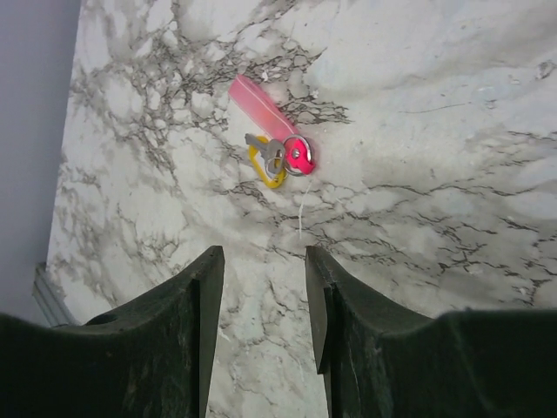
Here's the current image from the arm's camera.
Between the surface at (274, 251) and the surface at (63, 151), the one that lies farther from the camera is the surface at (63, 151).
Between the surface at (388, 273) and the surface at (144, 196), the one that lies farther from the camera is the surface at (144, 196).
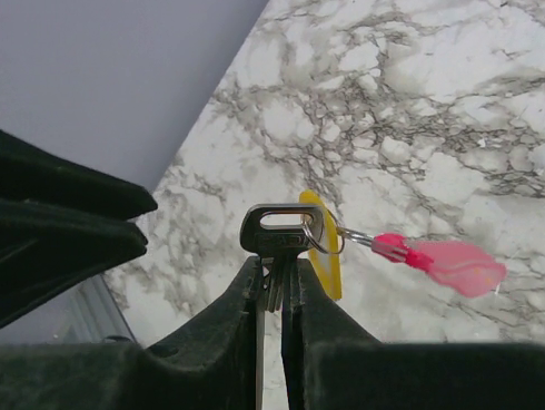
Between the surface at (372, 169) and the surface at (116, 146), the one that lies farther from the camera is the surface at (116, 146).
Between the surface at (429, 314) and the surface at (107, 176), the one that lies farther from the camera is the surface at (429, 314).
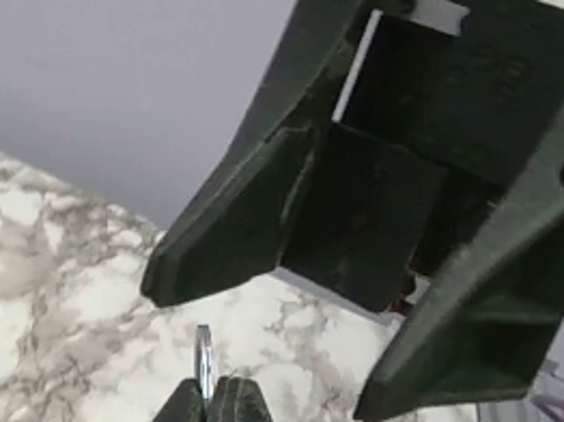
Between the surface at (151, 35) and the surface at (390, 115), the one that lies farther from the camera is the surface at (151, 35).
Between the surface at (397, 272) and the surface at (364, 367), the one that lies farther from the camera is the surface at (364, 367).
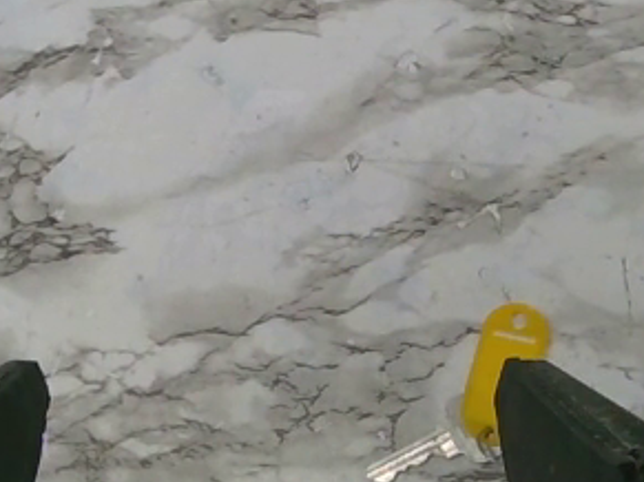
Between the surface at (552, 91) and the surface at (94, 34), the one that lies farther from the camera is the surface at (94, 34).
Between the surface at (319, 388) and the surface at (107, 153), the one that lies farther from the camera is the surface at (107, 153).
